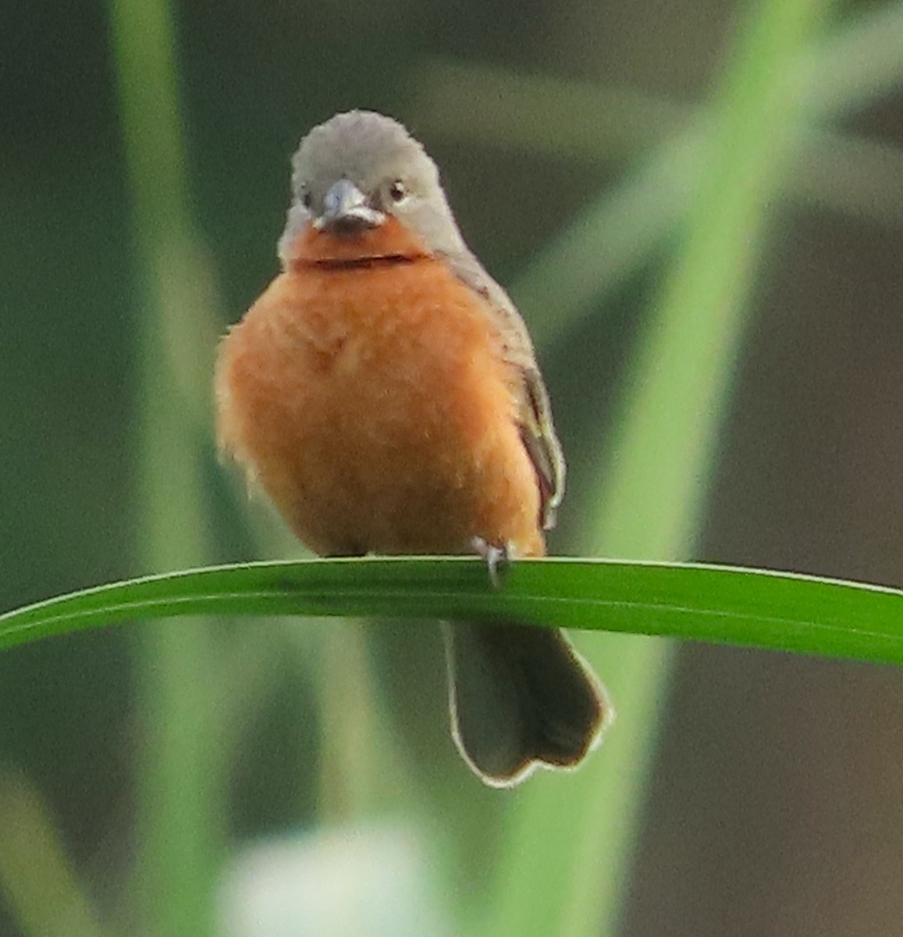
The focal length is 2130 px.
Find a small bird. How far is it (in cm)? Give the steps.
Location: (407, 420)
Endpoints: (304, 139), (534, 767)
Span in pixels = sqrt((534 - 304)^2 + (767 - 139)^2) = 669 px
Physical span ≈ 9.0 cm
Depth = focal length * physical span / span in pixels = 2130 * 9.0 / 669 = 28.7 cm
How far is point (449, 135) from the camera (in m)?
0.364
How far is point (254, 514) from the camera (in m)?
0.365
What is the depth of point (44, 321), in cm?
37.0
